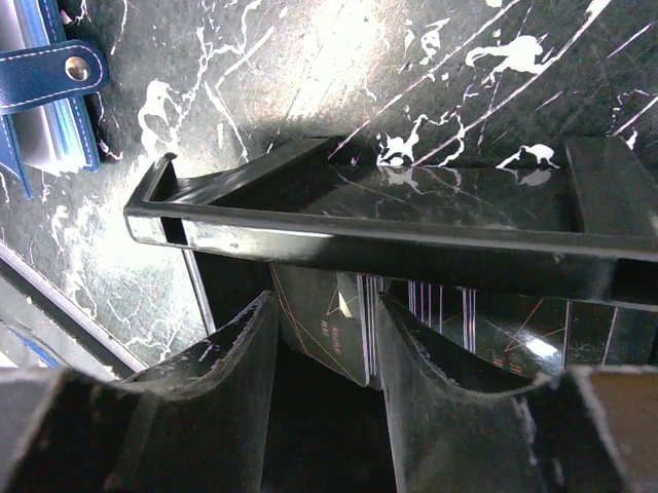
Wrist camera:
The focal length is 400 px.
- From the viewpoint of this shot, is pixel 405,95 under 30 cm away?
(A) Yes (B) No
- A
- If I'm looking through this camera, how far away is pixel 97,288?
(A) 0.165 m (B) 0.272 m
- B
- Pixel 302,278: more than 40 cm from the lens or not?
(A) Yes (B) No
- B
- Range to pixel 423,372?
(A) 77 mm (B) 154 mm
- A
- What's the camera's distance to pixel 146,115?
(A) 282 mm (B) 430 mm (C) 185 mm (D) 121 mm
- C
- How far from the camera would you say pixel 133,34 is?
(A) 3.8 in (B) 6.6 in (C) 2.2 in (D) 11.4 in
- B
